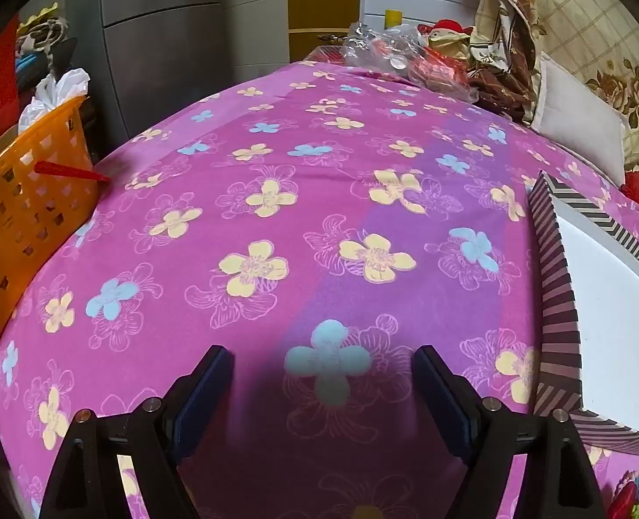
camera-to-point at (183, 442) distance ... 58 millimetres
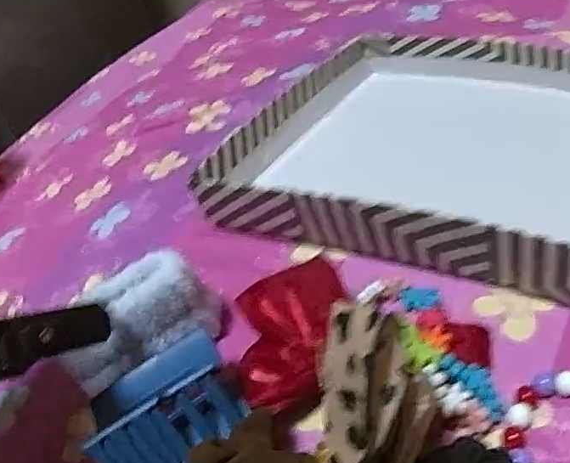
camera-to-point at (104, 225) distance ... 389 millimetres
